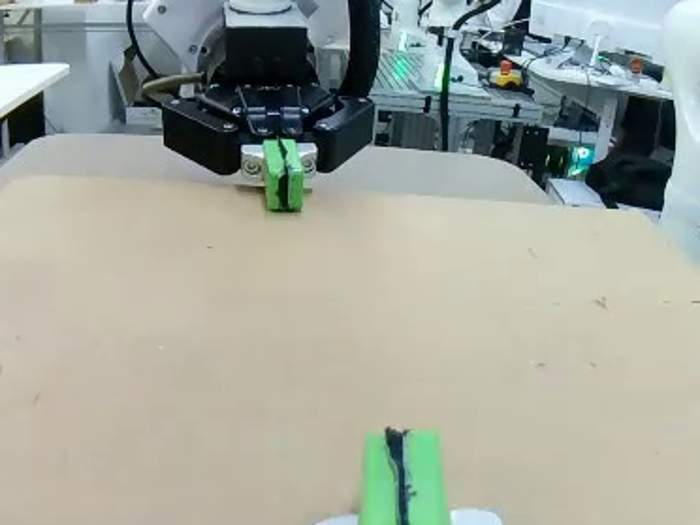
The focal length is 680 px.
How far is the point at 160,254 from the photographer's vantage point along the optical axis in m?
0.27

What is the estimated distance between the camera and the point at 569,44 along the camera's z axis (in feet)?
7.25

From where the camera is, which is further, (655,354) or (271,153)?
(271,153)

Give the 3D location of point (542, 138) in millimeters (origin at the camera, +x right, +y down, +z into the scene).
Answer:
(671, -435, 2283)

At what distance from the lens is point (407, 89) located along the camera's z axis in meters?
2.19

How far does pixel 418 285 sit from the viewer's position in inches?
10.61

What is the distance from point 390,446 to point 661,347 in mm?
143

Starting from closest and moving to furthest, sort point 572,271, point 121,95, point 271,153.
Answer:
point 572,271 < point 271,153 < point 121,95

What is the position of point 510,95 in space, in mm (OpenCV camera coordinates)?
(549, -574, 2237)

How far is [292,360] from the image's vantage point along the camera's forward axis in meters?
0.21

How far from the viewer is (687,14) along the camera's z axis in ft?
2.17

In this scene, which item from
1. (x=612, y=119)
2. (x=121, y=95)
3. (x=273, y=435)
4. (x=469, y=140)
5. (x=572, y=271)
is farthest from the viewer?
(x=121, y=95)

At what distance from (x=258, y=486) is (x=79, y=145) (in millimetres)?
672

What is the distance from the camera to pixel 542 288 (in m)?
0.28

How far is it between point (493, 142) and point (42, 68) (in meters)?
1.69

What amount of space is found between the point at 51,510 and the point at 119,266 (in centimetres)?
12.9

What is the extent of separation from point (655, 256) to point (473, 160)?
50.7 cm

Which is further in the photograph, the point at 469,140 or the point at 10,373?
the point at 469,140

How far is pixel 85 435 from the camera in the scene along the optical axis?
0.17m

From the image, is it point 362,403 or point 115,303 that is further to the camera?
point 115,303

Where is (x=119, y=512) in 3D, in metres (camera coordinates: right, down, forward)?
(-0.055, 0.060, 0.149)

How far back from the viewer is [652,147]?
7.850 ft

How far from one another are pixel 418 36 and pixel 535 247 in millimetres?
2459
